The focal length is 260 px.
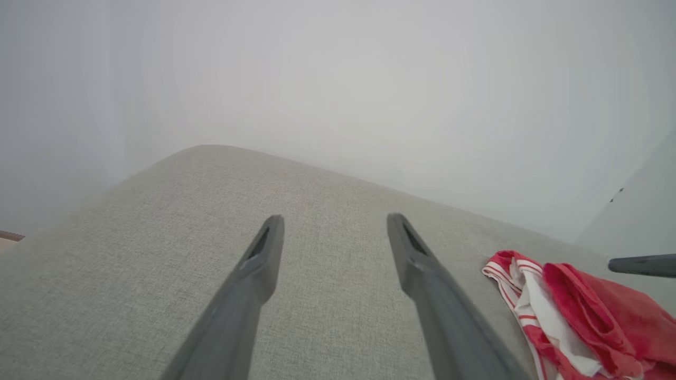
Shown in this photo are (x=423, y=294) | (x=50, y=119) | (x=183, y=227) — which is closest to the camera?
(x=423, y=294)

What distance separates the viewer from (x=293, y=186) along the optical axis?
418 millimetres

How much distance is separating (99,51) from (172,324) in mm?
726

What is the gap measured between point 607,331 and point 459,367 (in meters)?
0.319

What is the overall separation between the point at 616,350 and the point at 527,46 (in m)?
0.547

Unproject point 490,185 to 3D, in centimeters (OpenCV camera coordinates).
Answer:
(40.9, 1.3, 68.5)

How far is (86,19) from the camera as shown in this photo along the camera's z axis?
1.843 feet

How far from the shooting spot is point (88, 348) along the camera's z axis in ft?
0.605

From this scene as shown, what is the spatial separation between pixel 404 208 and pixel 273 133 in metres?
0.402

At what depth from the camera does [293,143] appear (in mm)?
671

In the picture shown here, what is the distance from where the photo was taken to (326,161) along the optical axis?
686 millimetres

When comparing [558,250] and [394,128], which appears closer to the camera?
[558,250]

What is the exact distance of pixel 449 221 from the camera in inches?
16.05

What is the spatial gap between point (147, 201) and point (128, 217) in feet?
0.110

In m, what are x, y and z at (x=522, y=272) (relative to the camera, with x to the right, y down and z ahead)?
(0.221, 0.109, 0.301)

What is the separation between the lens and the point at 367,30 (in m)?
0.535

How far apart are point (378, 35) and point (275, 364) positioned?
0.578 m

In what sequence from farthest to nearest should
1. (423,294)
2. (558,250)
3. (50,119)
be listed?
(50,119), (558,250), (423,294)

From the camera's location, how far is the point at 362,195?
427mm

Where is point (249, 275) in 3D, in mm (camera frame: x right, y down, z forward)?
(-25, 27, 73)

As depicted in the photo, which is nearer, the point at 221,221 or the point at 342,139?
the point at 221,221

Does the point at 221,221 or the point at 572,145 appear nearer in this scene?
the point at 221,221

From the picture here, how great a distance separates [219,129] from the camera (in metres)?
0.670
